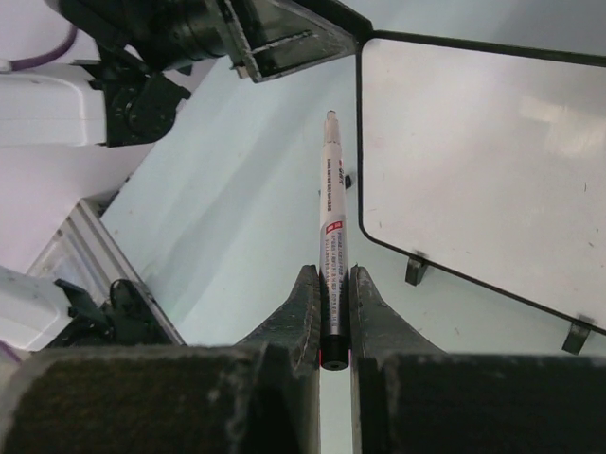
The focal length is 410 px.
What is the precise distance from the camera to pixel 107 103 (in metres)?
0.351

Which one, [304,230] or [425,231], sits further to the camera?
[304,230]

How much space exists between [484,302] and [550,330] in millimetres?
62

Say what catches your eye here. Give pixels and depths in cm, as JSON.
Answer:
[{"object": "pen", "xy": [332, 218], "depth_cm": 15.1}]

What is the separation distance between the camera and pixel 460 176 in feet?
1.059

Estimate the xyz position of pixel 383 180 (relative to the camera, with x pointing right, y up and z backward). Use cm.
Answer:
(7.6, 4.4, -38.0)

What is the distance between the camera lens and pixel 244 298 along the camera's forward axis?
52.4 centimetres

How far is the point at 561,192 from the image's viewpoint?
27.6 cm

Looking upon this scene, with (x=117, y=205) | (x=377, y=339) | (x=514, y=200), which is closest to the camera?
(x=377, y=339)

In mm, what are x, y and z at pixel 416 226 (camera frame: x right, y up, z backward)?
(109, 1, -383)

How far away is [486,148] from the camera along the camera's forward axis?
296 mm

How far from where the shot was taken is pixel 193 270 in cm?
58.1

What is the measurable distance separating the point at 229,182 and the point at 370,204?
25.7 centimetres

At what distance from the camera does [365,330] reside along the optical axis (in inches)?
3.35

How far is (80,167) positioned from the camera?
0.722 meters

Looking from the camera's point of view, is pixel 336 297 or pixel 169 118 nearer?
pixel 336 297

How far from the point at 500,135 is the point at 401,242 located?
0.154m

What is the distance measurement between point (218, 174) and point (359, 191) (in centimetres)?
27.3
